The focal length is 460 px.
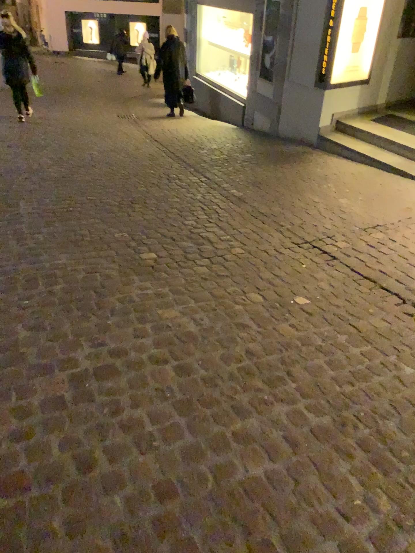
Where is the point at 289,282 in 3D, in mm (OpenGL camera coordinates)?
(499, -75, -2754)

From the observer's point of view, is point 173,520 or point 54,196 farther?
point 54,196

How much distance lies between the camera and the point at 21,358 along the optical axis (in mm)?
1942

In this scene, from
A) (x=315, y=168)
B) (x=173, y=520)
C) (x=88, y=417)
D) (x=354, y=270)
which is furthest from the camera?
(x=315, y=168)

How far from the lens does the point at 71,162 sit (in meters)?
4.80

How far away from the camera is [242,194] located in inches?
168

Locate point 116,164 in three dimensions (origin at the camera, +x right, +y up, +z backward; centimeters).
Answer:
(-96, 113, -487)

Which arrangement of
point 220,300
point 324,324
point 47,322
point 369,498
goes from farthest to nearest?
1. point 220,300
2. point 324,324
3. point 47,322
4. point 369,498

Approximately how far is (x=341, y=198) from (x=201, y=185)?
132cm

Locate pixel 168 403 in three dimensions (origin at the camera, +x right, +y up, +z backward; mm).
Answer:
(-147, -514, -1764)

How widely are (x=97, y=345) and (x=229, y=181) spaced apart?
114 inches

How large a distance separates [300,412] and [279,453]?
9.1 inches

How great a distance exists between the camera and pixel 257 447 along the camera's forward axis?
1.60 meters

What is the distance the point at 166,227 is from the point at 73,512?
2.39 metres

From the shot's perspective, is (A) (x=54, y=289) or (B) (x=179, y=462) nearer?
(B) (x=179, y=462)

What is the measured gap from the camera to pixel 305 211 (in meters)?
3.93

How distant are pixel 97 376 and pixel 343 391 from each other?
1.02m

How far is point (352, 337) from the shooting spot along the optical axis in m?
2.28

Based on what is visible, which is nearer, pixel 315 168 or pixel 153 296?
pixel 153 296

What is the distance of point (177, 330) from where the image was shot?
222cm

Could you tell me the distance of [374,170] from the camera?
4.89 m

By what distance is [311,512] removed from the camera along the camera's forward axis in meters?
1.39

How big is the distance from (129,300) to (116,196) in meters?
1.82
